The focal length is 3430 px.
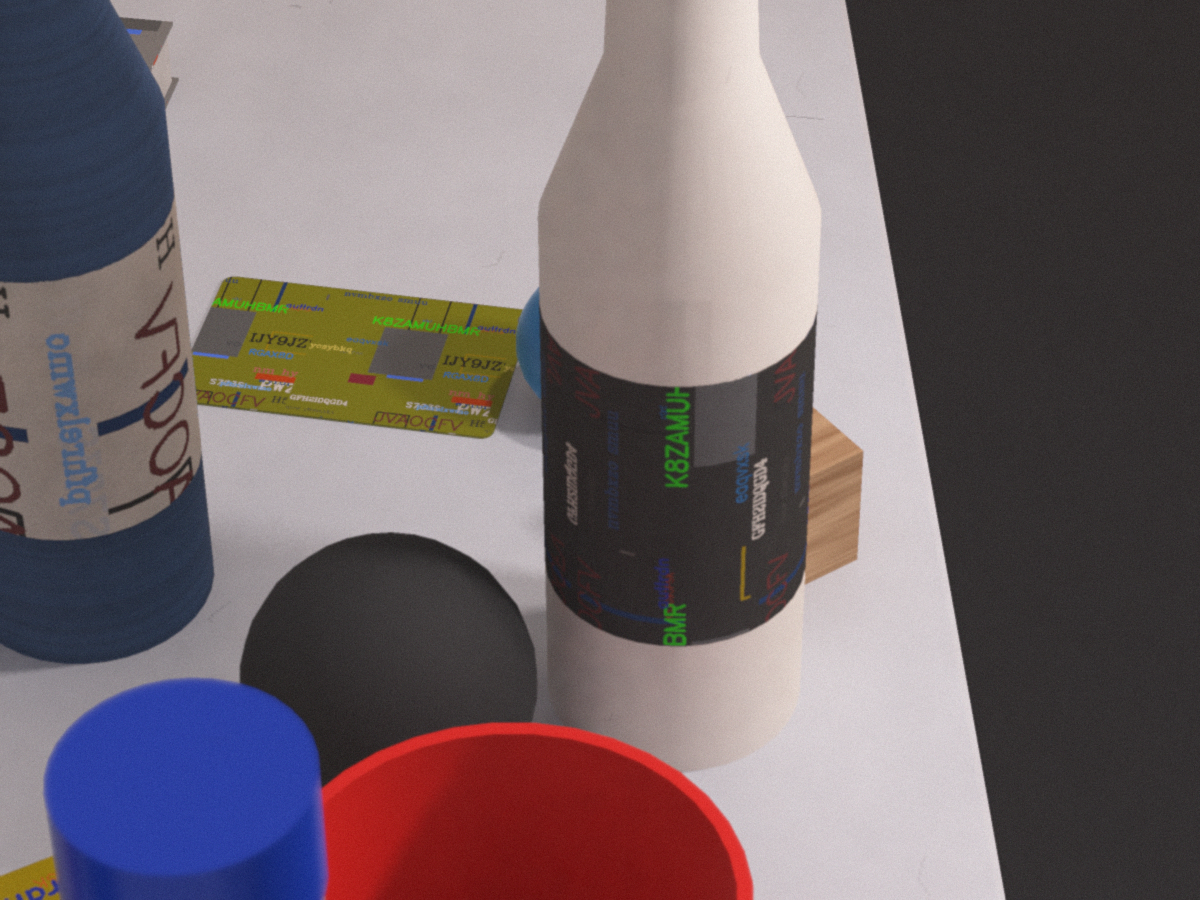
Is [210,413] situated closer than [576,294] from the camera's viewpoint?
No

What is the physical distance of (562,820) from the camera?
66.6 cm

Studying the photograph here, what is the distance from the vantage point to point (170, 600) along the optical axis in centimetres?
82.1

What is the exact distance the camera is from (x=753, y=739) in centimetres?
79.5

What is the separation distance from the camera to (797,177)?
2.337 ft

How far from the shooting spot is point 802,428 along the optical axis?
748 mm

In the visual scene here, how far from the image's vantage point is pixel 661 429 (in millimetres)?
726

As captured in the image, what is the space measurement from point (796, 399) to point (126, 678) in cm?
18.6

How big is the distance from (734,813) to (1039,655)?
113.1 cm

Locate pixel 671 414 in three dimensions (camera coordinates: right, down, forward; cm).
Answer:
(1.5, -0.7, 72.3)

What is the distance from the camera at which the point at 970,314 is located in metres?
2.12

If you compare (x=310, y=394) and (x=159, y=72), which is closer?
(x=310, y=394)

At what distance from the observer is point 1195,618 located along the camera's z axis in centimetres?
191.6

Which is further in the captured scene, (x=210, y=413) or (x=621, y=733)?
(x=210, y=413)

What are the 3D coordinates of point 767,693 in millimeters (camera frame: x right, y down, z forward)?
(38, 56, 788)

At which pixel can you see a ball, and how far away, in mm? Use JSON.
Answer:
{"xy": [390, 646], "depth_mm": 736}

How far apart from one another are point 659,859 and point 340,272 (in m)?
0.32

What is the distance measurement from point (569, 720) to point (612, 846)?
0.14 m
